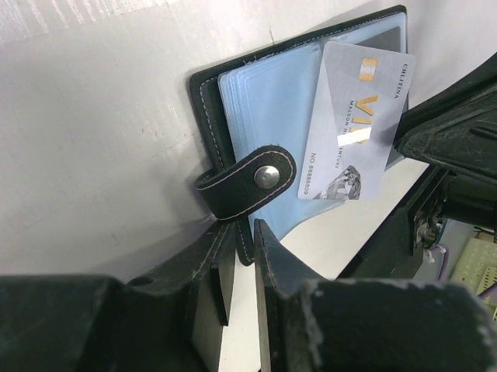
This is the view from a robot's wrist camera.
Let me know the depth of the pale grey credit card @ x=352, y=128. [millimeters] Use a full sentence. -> The camera sees the pale grey credit card @ x=352, y=128 at a depth of 172 mm.
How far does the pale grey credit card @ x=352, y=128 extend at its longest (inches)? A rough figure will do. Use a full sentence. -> Based on the photo, the length of the pale grey credit card @ x=352, y=128 is estimated at 4 in.
